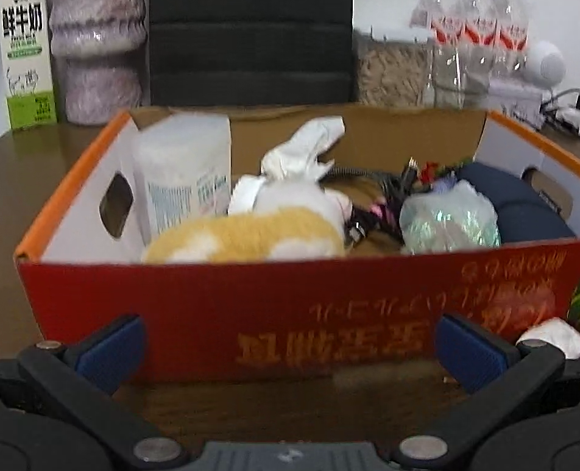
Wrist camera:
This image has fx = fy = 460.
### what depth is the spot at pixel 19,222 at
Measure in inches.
13.0 inches

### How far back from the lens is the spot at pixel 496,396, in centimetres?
7.5 centimetres

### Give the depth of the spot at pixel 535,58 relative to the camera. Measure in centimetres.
61.1 centimetres

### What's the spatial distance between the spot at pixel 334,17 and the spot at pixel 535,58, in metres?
0.353 metres

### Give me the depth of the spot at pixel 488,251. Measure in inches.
6.9 inches

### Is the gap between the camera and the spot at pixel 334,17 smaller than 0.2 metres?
no

